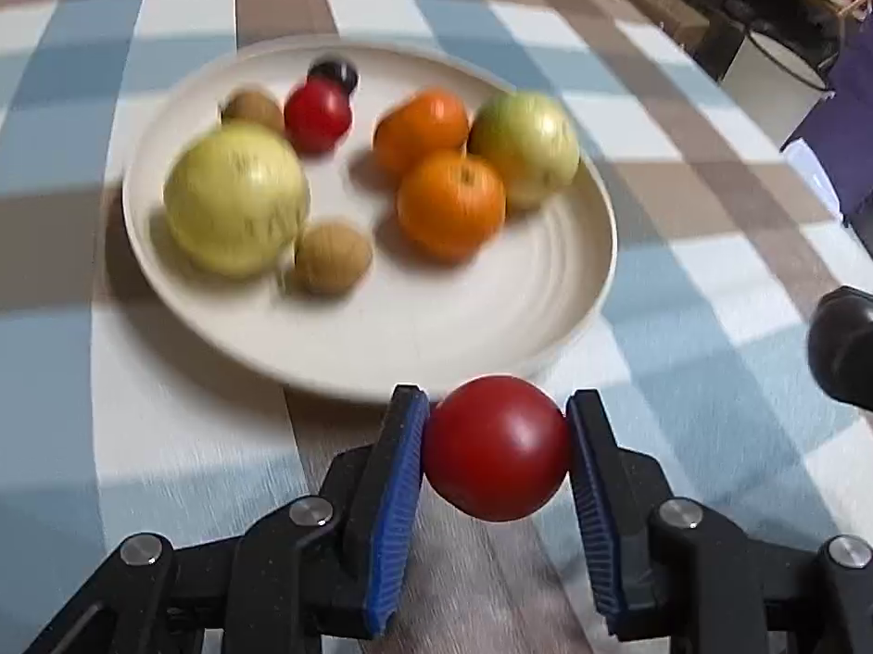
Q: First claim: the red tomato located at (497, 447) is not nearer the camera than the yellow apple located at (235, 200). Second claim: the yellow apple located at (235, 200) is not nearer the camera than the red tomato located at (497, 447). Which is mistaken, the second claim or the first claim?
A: the first claim
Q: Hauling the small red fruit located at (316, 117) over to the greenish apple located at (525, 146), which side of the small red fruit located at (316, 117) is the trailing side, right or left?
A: left
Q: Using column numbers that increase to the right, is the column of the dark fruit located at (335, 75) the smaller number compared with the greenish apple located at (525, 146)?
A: yes
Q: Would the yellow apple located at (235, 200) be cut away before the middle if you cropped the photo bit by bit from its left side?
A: yes
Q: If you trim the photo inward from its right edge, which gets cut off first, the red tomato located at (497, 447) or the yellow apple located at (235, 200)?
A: the red tomato
